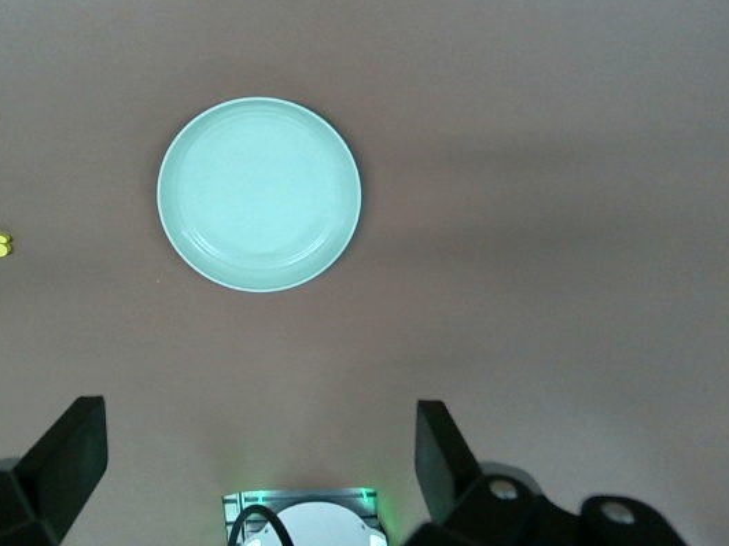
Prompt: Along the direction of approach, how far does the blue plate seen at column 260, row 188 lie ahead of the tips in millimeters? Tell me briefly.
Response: Close to 383 mm.

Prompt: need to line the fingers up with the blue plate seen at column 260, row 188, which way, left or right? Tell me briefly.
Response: Left, I think.

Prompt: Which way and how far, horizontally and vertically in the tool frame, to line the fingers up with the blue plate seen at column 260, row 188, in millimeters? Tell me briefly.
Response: Shift 27 mm left and 46 mm up.

